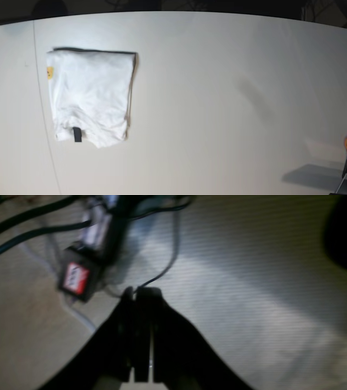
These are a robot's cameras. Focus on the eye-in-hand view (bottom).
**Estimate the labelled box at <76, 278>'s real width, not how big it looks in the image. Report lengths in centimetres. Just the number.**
8.9

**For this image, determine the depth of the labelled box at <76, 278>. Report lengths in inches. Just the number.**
20.9

